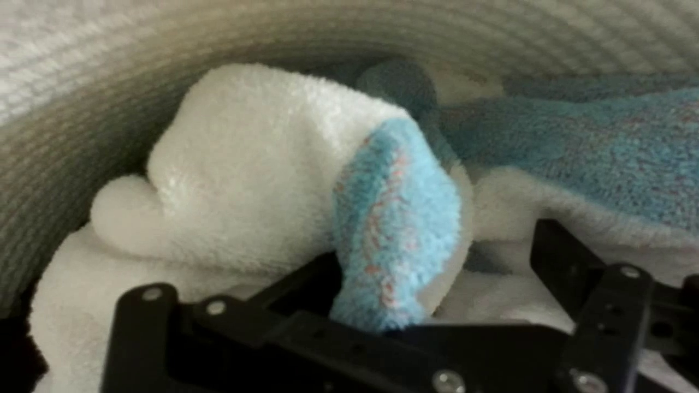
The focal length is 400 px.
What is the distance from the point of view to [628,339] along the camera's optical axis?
83 millimetres

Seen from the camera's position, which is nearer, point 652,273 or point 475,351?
point 475,351

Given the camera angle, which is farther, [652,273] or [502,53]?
[502,53]

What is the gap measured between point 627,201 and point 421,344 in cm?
9.7

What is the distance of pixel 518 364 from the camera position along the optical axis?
0.084 m

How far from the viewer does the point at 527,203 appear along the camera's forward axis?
0.494 ft

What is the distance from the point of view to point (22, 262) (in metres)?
0.201

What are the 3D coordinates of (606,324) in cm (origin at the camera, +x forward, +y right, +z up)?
(8.8, 5.6, -2.8)

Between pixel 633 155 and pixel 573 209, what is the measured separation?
25 millimetres

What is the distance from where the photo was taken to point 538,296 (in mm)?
152

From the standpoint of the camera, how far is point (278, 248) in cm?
13.3

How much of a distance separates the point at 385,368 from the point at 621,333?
5.2 centimetres

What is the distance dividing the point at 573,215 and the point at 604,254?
17 millimetres

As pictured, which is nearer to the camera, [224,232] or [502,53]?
[224,232]

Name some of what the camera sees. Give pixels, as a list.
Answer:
- woven white basket (82, 82)

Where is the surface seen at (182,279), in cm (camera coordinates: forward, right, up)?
(12.9, -5.5, -2.6)

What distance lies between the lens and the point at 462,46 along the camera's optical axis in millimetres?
164

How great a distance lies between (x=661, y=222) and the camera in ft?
0.415
